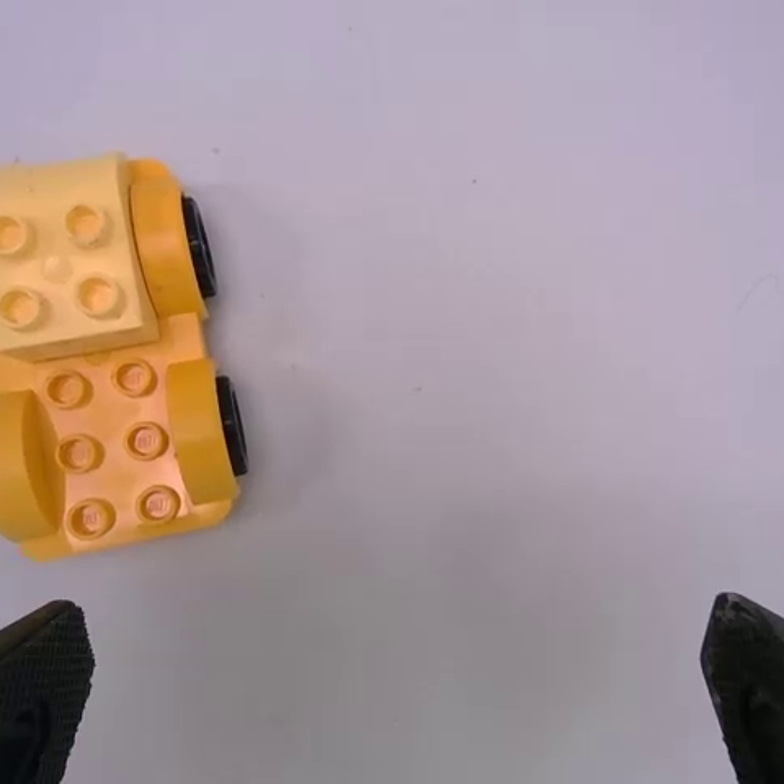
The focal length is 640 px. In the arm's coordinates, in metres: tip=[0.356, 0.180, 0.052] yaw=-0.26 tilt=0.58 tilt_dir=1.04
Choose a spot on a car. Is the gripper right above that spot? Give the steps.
Car: at (97, 350)
Where the gripper would land: (341, 552)
Gap right in the image: about -0.060 m
Gap up in the image: about 0.052 m
Image right, in the arm's axes = (cos(yaw), sin(yaw)) = (cos(-0.26), sin(-0.26)) = (0.966, -0.257)
Image up, in the arm's axes = (-sin(yaw), cos(yaw)) = (0.257, 0.966)
Move = gap right * image right + gap up * image up = -0.060 * (0.966, -0.257) + 0.052 * (0.257, 0.966) = (-0.045, 0.066) m
Goal = tip + move = (0.356, 0.180) + (-0.045, 0.066) = (0.311, 0.246) m
Length of the move = sqrt((-0.045)^2 + 0.066^2) = 0.080 m
Lined up (within 0.02 m)? 0.080 >= 0.02, so no
